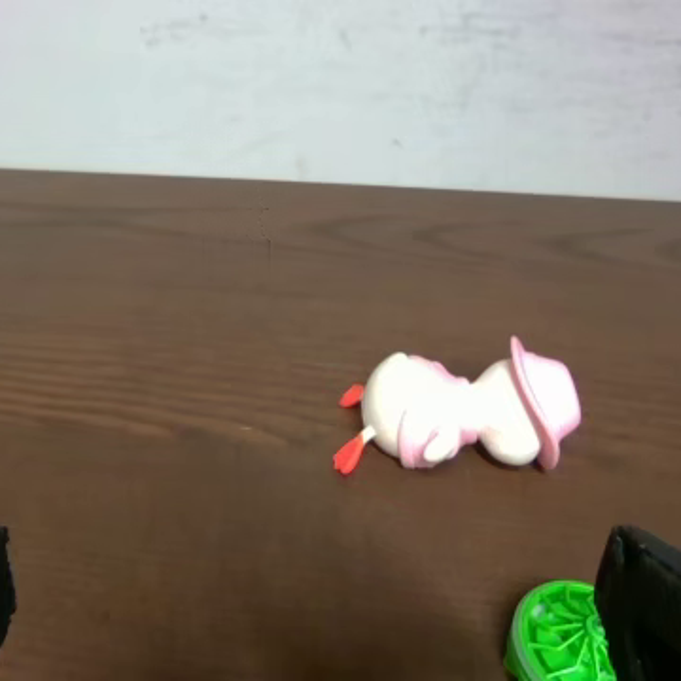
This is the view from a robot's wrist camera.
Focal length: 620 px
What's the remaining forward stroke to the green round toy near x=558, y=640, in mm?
Depth-wise, along the approach, the green round toy near x=558, y=640 lies in front of the fingers by 79 millimetres.
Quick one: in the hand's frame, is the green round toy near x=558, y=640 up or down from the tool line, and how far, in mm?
For the arm to point straight at the green round toy near x=558, y=640, its up/down shift in the gripper's frame is 121 millimetres down.
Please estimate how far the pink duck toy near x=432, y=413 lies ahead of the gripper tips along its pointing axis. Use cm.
The approach-axis offset between the TCP and the pink duck toy near x=432, y=413 is 18.1 centimetres.
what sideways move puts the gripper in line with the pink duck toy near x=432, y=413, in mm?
Lining my fingers up with the pink duck toy near x=432, y=413 takes a sideways move of 66 millimetres right.
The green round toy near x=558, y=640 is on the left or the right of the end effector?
With respect to the fingers, the green round toy near x=558, y=640 is located on the right.
